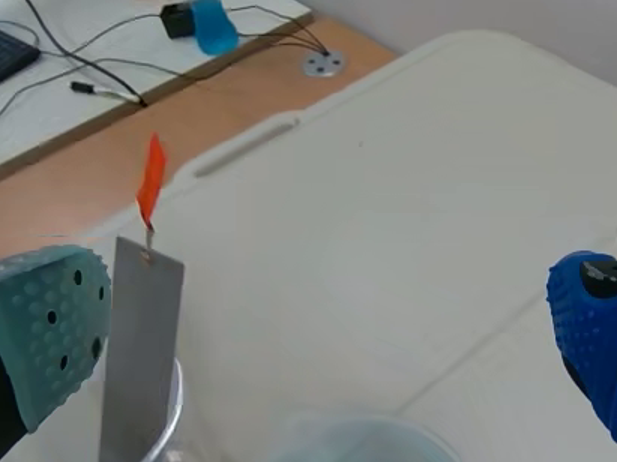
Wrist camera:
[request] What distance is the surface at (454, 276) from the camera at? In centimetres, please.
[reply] 38.3 centimetres.
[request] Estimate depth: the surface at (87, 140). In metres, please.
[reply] 0.931 metres.
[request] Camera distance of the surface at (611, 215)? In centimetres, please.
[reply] 39.0 centimetres.
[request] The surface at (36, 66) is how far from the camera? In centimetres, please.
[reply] 108.2 centimetres.
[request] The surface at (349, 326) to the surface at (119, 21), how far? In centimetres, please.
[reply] 96.1 centimetres.
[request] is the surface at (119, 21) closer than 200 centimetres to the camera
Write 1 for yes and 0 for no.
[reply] 1
